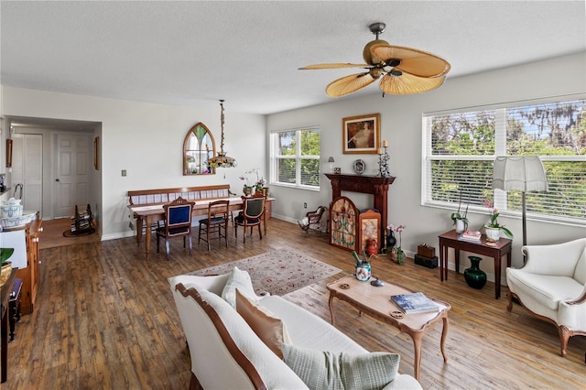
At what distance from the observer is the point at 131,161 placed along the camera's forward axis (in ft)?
18.4

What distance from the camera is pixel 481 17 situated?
2.27 meters

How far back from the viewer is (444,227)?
4105 mm

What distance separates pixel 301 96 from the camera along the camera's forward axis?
516 cm

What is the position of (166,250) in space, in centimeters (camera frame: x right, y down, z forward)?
(-195, 85, 458)

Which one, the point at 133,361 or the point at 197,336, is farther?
the point at 133,361

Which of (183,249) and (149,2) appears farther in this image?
(183,249)

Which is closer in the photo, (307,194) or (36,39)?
(36,39)

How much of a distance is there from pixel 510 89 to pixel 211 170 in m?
5.41

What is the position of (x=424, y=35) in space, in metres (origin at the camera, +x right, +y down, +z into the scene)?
(1.14, -1.38, 2.58)

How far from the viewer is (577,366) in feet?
7.03

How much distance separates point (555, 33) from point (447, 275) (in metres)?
2.68

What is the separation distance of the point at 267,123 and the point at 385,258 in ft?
14.7

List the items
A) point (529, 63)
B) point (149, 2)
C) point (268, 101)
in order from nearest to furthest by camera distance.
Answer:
point (149, 2), point (529, 63), point (268, 101)

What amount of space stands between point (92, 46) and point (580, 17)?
4.15m

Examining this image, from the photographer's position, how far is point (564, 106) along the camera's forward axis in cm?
312

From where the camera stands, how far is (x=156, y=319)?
2764mm

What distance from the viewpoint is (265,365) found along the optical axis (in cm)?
109

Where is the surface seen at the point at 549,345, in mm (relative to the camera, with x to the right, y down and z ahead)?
(2053, 1204, 2381)

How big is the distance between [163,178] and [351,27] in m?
4.83

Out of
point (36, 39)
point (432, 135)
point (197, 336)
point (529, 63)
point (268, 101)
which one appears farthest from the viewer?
point (268, 101)

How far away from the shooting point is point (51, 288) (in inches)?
133

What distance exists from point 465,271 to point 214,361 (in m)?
3.23
